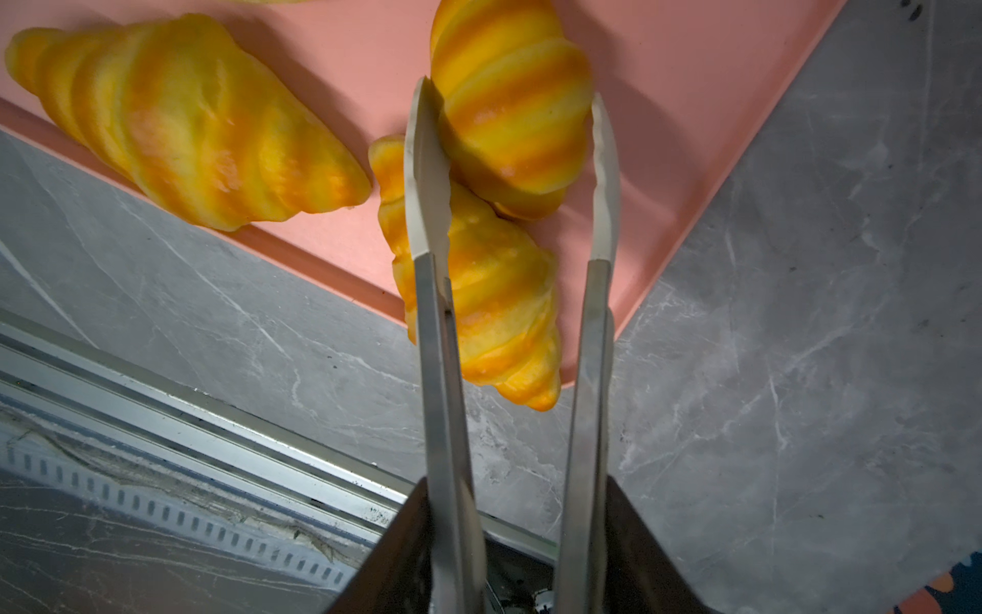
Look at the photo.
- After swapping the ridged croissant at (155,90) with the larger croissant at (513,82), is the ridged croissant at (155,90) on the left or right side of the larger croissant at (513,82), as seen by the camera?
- right
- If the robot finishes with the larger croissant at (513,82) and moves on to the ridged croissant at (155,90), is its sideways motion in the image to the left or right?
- left
